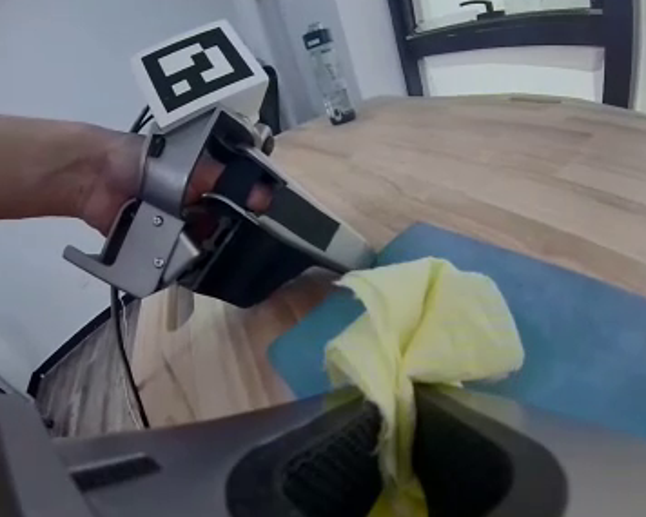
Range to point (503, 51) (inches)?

Maybe 26.1 in.

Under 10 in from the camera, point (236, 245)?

yes

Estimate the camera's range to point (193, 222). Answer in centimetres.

Roughly 16.9 cm.

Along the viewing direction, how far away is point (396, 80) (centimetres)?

Maybe 111.5 cm.

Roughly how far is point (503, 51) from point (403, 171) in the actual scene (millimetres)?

I get 863 mm.

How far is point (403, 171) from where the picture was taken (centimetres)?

The camera is 31.5 cm from point (403, 171).

